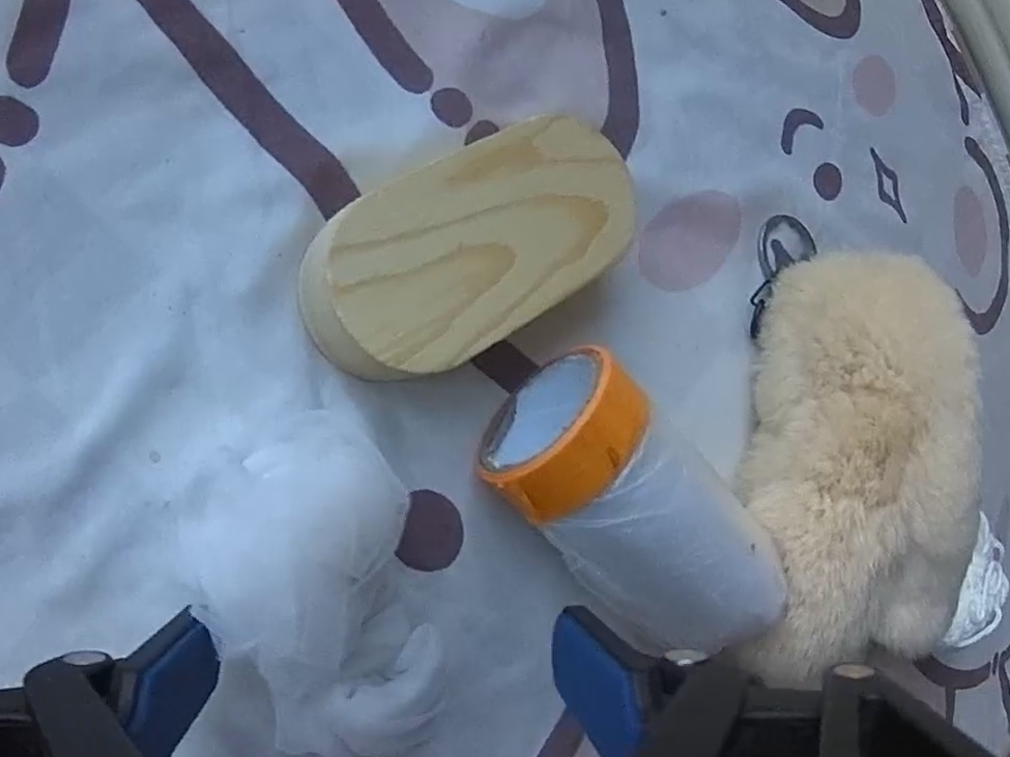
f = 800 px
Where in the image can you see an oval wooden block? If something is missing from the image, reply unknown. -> x=468, y=248
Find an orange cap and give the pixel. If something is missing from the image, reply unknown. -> x=590, y=458
